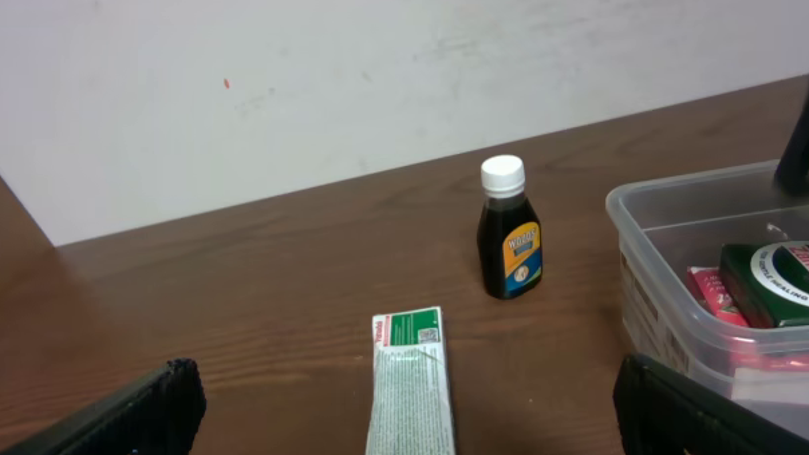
Looking at this frame, should the TCP go left to align with the container @ 679,216? No.
gripper pushed 100 mm where it points... still short of the container @ 679,216? Yes.
